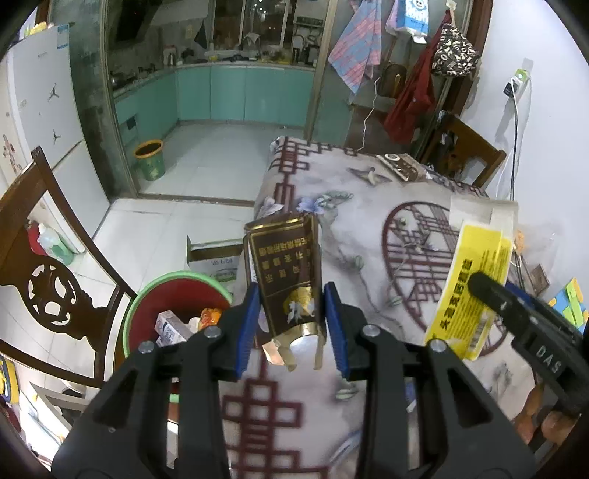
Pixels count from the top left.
[request] Where in the image do you see any bin, and how far from the camera (in mm)?
[reply] x=179, y=311, 444 millimeters
